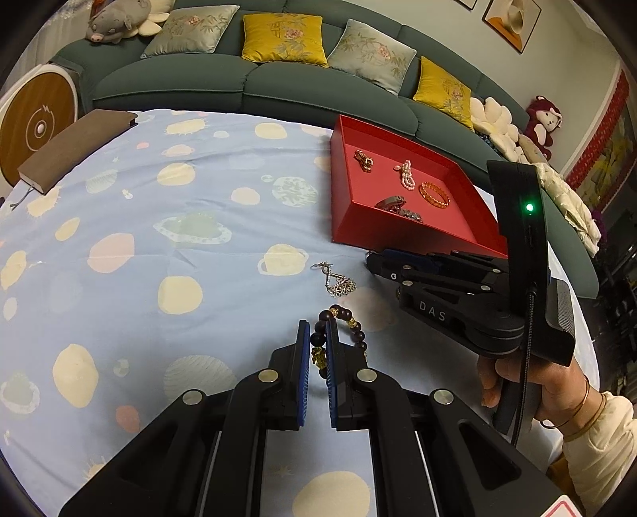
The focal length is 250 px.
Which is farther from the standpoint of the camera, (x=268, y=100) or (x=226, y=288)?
(x=268, y=100)

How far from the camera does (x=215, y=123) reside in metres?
0.31

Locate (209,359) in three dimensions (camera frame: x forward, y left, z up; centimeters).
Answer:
(13.6, 6.9, -5.8)

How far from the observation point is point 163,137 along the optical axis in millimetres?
261

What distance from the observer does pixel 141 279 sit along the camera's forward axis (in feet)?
0.49

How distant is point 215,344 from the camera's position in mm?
143

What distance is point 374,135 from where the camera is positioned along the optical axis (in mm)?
357

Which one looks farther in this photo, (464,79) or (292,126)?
(464,79)

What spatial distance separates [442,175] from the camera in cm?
40.6

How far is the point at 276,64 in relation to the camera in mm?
766

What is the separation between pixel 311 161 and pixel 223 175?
12.2cm

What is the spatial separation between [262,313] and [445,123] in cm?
122.1

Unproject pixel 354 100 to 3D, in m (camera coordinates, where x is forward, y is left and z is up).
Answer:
(0.764, -0.130, 0.623)

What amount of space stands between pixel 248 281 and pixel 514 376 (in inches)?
7.57

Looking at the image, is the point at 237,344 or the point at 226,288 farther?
the point at 226,288

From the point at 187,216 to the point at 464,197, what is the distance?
40.6cm

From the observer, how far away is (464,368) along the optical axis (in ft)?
0.61
